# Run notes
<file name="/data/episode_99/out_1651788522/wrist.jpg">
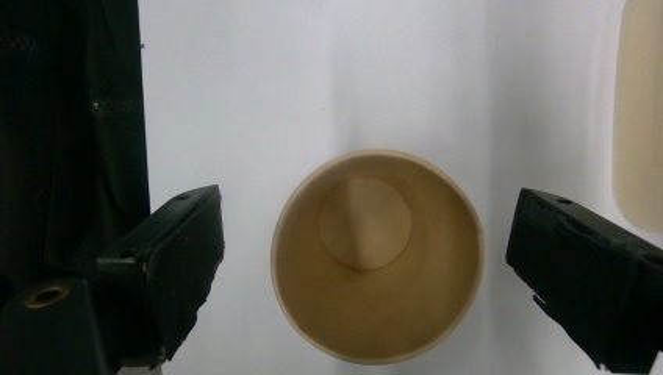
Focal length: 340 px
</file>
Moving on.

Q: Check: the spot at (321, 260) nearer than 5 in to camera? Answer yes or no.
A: No.
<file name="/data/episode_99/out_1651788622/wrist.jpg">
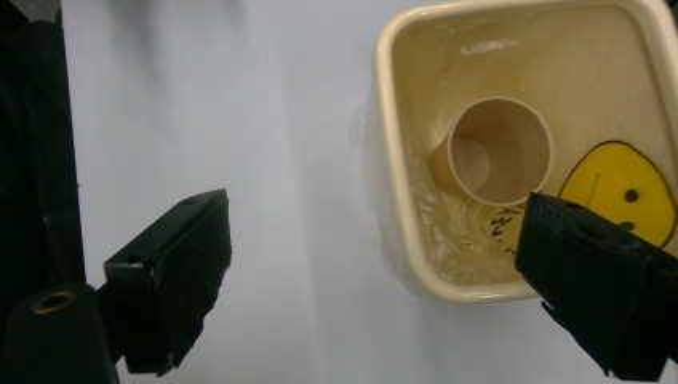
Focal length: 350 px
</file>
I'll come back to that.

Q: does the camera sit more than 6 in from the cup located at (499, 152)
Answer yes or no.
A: Yes.
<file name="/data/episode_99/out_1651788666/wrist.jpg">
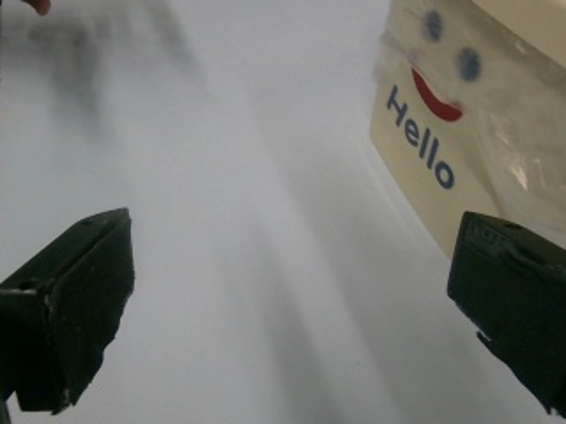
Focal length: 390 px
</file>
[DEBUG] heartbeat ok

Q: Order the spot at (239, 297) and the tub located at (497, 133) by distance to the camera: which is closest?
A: The tub located at (497, 133).
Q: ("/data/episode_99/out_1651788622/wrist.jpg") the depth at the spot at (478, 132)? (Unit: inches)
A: About 11.6 in.
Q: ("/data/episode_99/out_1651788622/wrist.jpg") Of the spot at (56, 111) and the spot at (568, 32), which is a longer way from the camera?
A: The spot at (56, 111).
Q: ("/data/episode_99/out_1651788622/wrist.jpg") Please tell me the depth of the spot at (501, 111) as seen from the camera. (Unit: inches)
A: About 9.9 in.
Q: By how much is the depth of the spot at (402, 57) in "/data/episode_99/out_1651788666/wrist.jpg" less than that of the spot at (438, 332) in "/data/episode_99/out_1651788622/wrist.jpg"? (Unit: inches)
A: 3.8 in.
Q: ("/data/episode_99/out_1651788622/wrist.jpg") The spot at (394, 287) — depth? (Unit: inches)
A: About 12.2 in.
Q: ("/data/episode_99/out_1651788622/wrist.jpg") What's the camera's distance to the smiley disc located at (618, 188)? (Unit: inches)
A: About 8.6 in.
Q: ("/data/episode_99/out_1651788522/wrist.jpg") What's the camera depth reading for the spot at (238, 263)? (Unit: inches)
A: About 8.0 in.
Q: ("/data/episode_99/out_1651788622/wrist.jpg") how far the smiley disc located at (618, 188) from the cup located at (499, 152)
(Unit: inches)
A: About 3.7 in.
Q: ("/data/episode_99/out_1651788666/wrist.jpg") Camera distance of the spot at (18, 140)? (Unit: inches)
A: About 11.4 in.
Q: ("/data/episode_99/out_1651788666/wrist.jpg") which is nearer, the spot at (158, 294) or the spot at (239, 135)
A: The spot at (158, 294).
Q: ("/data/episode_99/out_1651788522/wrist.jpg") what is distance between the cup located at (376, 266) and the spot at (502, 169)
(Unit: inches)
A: About 3.6 in.
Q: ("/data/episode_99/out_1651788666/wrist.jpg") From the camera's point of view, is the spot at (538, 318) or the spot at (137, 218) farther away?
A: The spot at (137, 218).
